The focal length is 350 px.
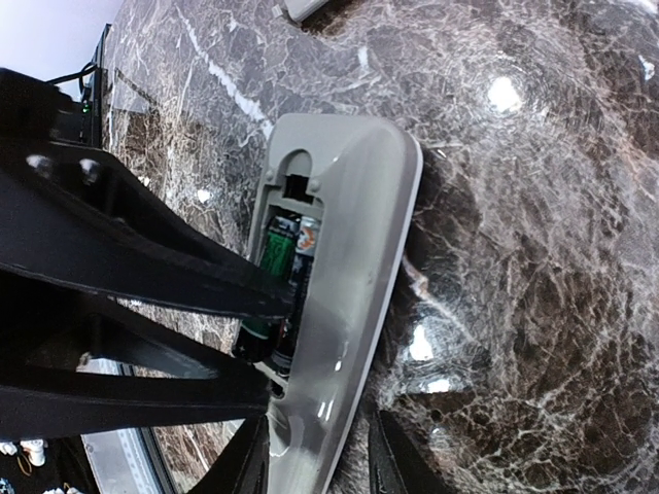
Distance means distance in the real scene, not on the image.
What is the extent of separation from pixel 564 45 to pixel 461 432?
0.101 metres

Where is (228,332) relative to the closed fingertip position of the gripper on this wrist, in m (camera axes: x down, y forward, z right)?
(-0.015, 0.054, -0.040)

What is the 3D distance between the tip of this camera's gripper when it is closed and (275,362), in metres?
0.023

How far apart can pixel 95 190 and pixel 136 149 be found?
182mm

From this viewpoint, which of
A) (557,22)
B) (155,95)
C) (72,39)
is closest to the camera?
(557,22)

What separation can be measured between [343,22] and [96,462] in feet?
2.222

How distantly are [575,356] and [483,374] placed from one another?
0.023 meters

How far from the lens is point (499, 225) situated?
0.246ft

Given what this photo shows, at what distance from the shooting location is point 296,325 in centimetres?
9.0

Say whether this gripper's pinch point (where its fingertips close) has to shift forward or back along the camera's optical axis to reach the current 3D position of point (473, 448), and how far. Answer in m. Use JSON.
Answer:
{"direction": "back", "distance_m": 0.017}

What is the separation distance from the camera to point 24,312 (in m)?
0.076

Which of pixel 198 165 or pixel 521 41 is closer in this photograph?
pixel 521 41

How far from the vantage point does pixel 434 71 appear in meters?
0.085

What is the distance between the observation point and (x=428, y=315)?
0.286ft

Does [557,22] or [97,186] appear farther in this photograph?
[97,186]

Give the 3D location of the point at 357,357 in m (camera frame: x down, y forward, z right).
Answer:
(0.027, 0.083, 0.009)

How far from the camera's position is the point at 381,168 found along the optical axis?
0.253 feet

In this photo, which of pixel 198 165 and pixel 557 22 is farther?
pixel 198 165

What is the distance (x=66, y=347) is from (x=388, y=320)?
0.094 metres

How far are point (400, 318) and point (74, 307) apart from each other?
98 mm

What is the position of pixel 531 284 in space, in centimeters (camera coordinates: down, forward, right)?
(0.8, 7.0, 4.8)

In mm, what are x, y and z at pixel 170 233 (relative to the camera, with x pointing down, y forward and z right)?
(-4, 81, -36)

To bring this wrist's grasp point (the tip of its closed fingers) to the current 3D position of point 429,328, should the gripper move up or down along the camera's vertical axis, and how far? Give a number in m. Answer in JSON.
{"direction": "up", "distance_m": 0.031}

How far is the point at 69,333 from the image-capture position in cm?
8.3

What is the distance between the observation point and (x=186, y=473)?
0.627 feet

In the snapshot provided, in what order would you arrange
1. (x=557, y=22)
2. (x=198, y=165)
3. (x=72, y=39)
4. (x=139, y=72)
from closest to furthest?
(x=557, y=22), (x=198, y=165), (x=139, y=72), (x=72, y=39)

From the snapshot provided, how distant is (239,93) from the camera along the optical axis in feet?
0.475
